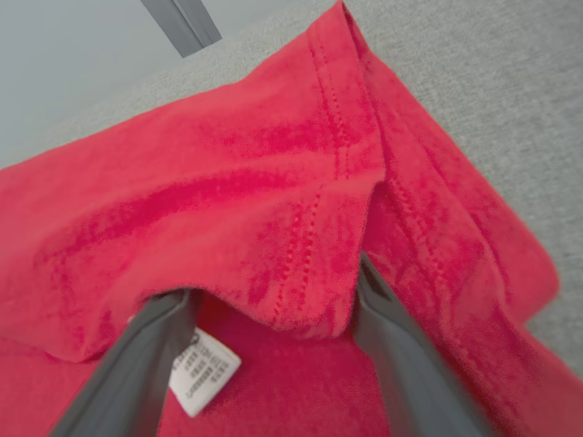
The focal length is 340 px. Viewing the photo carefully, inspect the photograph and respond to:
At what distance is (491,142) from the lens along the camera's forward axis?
0.113 metres

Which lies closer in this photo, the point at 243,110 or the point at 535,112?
the point at 535,112

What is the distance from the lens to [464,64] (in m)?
0.135

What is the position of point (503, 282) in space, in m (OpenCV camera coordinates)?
(0.053, 0.016, 0.088)

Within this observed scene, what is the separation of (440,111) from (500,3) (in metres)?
0.066

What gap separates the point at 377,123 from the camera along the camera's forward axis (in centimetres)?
12.4

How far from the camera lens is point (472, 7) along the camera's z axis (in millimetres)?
153

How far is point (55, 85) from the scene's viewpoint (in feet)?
1.794

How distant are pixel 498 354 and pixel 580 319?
21 millimetres

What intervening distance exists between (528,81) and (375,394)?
0.376ft

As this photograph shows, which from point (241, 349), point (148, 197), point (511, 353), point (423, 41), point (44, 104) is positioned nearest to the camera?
point (511, 353)

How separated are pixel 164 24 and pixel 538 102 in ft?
1.774

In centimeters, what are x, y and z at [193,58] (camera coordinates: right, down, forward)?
(-7.2, -11.9, 24.5)

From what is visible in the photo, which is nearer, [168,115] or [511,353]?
[511,353]

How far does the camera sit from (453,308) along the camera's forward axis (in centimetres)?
8.9

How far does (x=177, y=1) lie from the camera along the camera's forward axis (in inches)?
18.91

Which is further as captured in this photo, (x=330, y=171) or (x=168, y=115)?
(x=168, y=115)

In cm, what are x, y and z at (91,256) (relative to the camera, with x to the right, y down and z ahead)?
(-7.7, 1.5, 12.3)

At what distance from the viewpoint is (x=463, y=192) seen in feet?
0.343

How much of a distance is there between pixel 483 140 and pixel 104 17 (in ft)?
1.867

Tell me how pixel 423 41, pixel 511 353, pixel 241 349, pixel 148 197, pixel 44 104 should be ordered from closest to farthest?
pixel 511 353 < pixel 241 349 < pixel 148 197 < pixel 423 41 < pixel 44 104

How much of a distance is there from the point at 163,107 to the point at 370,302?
14.5cm

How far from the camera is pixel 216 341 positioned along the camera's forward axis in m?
0.100
